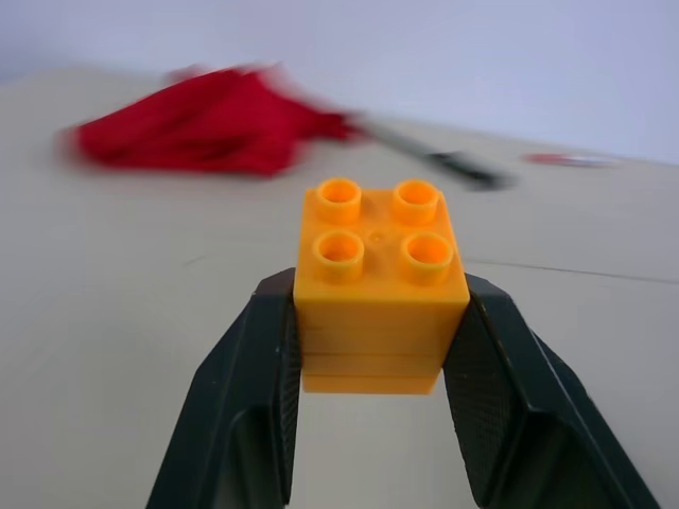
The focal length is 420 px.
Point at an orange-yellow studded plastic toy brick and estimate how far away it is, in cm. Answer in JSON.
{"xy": [380, 285], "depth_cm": 7.6}
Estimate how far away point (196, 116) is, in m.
0.34
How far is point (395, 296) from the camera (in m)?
0.07
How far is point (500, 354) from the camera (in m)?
0.06
